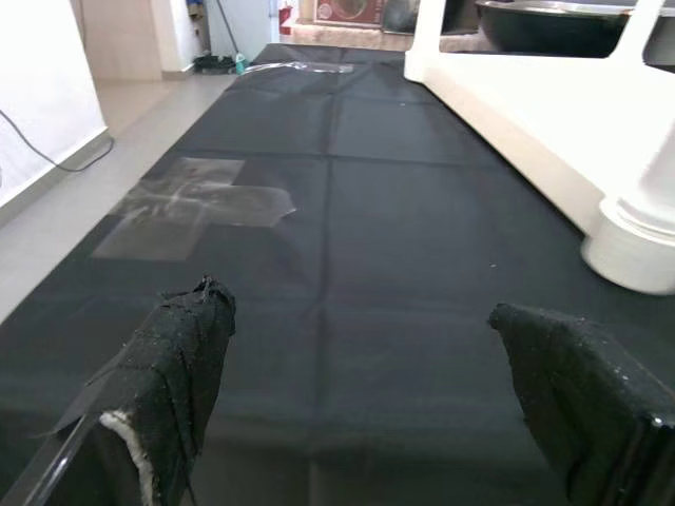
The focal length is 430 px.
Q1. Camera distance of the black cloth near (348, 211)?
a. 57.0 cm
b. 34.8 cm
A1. b

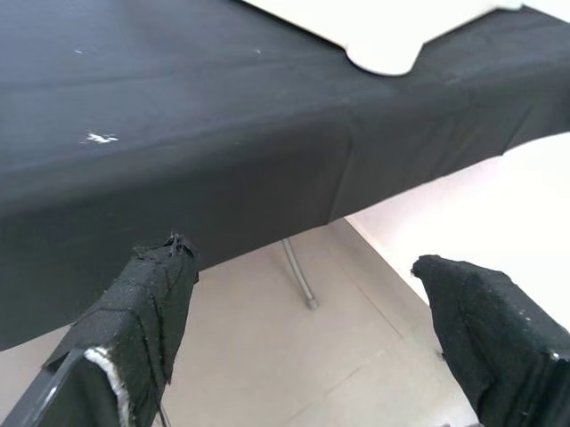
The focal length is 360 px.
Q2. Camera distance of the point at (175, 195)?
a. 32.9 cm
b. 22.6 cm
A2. b

